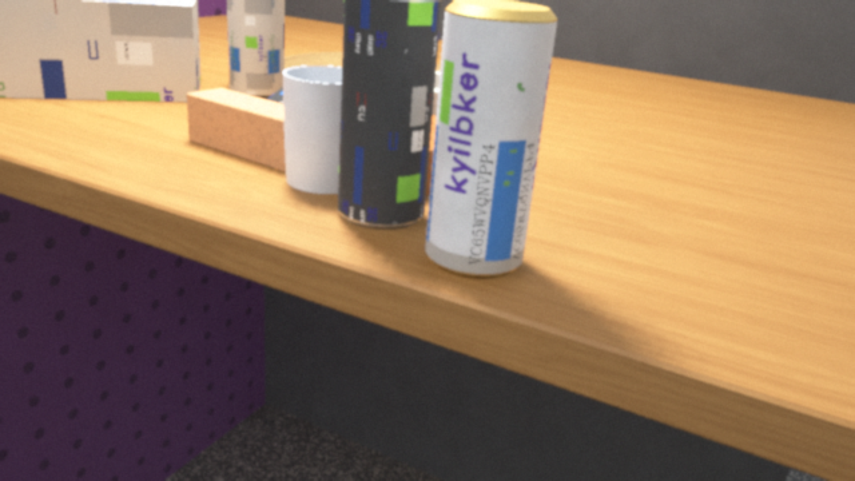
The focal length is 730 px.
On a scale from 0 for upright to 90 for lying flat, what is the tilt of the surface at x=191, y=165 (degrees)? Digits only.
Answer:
90
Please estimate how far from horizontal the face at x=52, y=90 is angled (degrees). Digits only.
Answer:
90
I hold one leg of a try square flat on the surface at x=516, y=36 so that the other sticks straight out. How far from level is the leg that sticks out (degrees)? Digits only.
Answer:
0
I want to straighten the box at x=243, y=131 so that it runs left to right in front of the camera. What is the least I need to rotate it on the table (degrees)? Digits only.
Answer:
35
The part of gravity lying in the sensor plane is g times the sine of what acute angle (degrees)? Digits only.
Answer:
67
